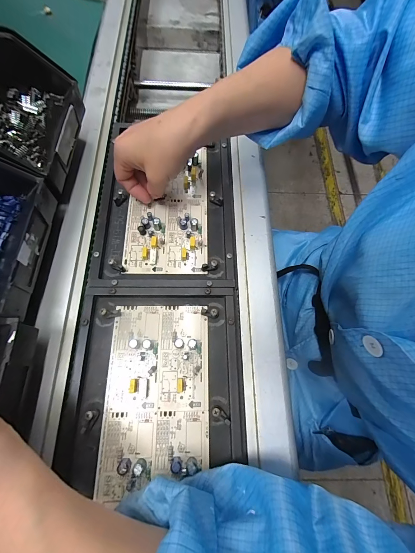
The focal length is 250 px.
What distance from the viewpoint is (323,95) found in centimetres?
24.8

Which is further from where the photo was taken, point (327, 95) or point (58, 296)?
point (58, 296)

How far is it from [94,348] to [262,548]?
21.8cm

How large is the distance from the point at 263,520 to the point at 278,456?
0.207ft

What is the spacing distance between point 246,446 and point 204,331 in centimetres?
11.8

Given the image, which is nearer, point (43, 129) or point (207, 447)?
point (207, 447)

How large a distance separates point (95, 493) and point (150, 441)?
60 millimetres

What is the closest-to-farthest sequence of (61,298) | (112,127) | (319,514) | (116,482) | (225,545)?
(225,545)
(319,514)
(116,482)
(61,298)
(112,127)

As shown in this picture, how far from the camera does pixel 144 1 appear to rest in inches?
26.36

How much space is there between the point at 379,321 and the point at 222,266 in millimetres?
172

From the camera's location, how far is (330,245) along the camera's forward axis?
0.345m

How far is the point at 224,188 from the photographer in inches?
13.91

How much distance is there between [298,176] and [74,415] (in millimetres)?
1505

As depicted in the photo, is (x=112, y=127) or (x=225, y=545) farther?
(x=112, y=127)

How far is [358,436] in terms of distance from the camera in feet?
1.265

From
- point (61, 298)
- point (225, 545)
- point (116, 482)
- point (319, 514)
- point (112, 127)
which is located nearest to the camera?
point (225, 545)

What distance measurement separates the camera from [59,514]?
0.471ft

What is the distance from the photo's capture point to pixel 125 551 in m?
0.145

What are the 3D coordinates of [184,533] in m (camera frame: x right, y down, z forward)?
(-0.013, 0.146, 0.142)

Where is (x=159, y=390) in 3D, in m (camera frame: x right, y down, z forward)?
(-0.050, 0.118, 0.261)

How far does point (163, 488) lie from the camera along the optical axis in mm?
179

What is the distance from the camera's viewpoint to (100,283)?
0.288 meters

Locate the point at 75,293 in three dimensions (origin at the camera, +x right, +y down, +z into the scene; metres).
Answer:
(-0.152, 0.019, 0.290)
